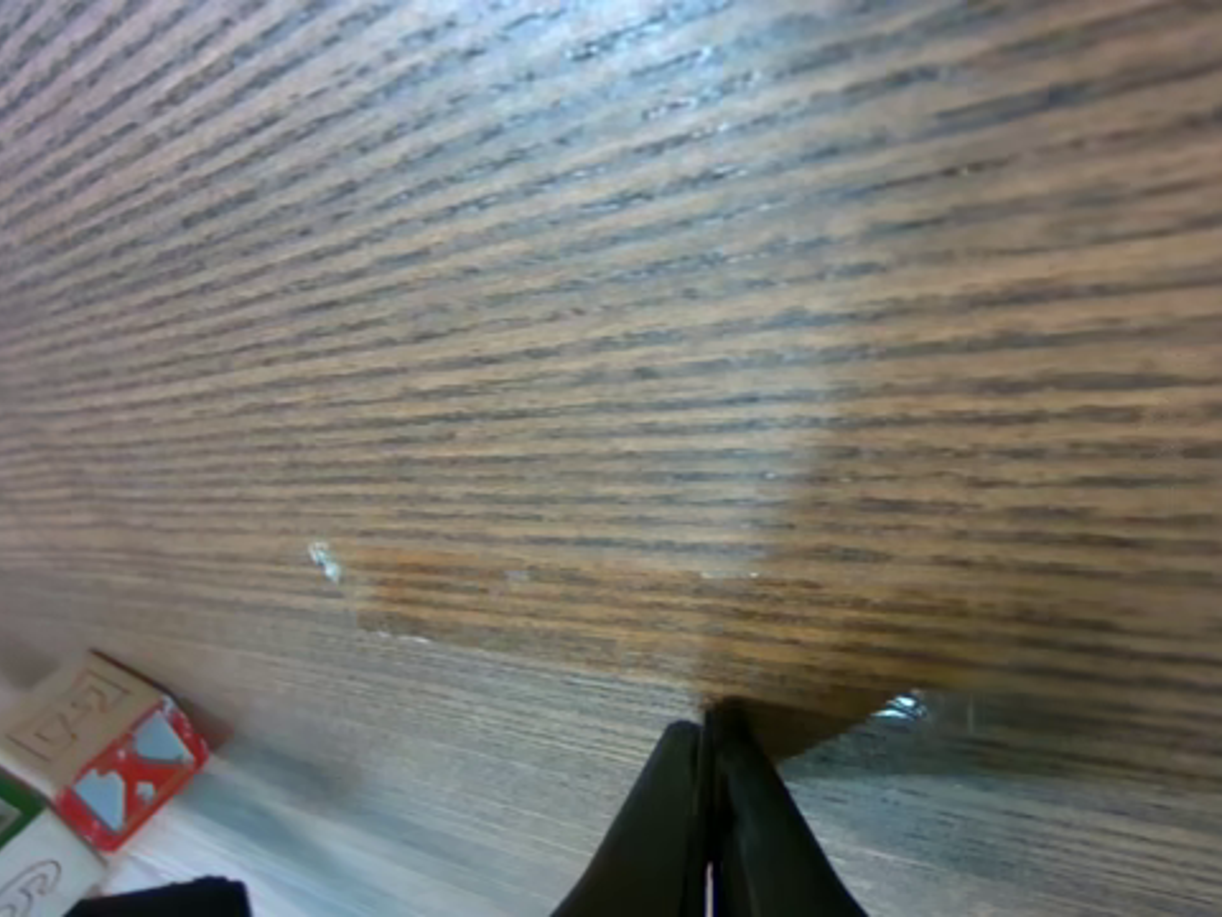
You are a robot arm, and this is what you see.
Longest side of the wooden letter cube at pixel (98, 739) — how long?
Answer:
4.0 centimetres
